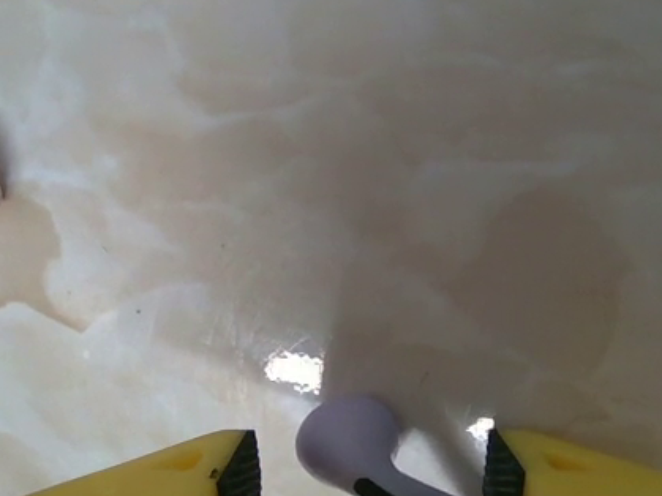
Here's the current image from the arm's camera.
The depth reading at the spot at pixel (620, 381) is 8.2 cm.
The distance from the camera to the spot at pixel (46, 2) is 10.4 cm.
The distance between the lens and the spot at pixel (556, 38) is 7.3 cm.
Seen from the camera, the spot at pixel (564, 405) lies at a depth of 8.6 cm.
